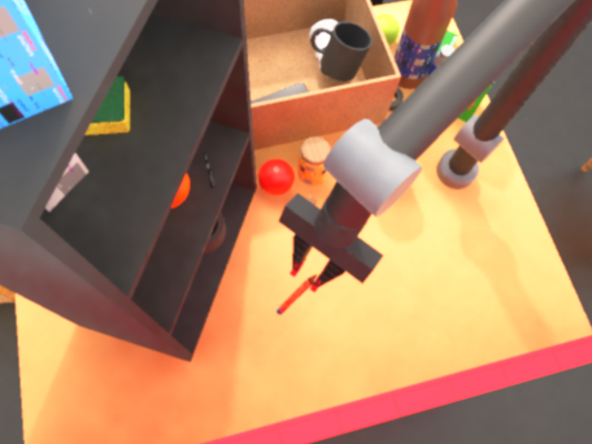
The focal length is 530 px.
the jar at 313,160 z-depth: 41 in.
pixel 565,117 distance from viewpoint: 88 in.
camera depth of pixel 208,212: 33 in.
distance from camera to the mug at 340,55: 42 in.
